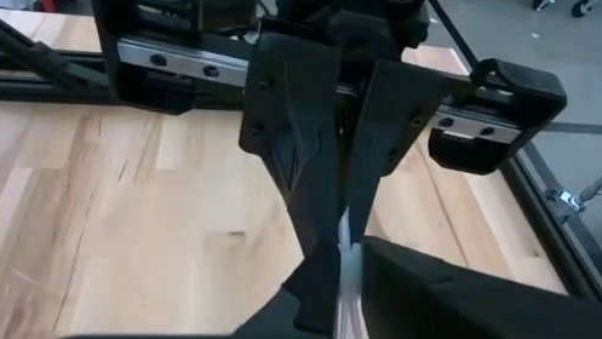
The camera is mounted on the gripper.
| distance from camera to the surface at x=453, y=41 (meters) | 2.322 |
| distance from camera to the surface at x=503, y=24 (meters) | 2.544 |
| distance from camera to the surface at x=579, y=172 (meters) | 1.640 |
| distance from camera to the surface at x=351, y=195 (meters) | 0.128 |
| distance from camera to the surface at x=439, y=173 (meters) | 0.463 |
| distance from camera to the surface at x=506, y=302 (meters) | 0.054 |
